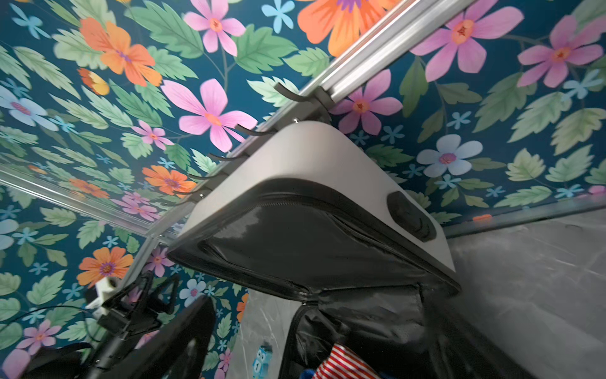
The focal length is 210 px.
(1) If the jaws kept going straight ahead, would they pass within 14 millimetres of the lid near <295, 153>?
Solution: No
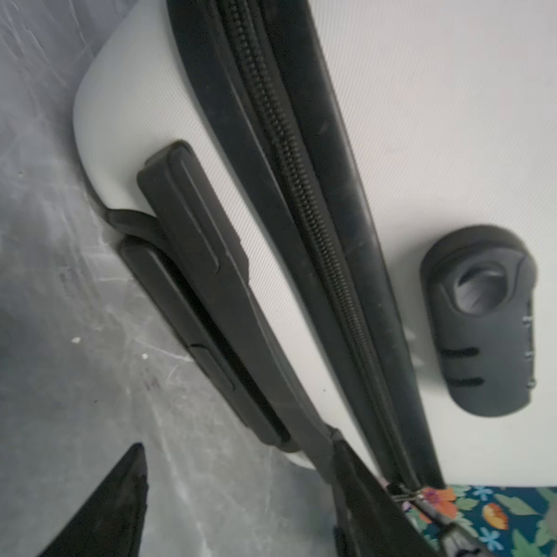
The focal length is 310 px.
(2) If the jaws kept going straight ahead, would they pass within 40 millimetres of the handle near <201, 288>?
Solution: Yes
